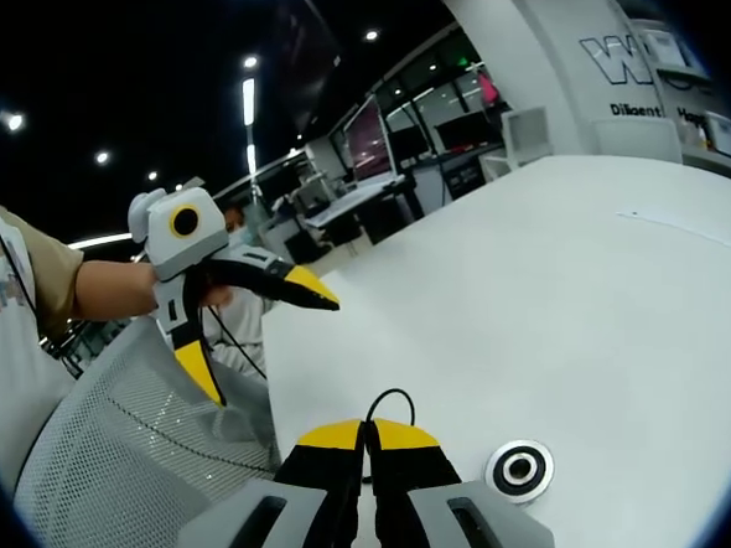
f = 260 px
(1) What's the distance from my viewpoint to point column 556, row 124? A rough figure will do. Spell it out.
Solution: One hundred forty-two centimetres.
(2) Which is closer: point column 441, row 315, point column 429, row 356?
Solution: Point column 429, row 356.
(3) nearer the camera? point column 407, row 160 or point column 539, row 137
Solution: Point column 539, row 137.
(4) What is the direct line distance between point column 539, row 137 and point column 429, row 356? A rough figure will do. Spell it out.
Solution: One hundred ninety centimetres.
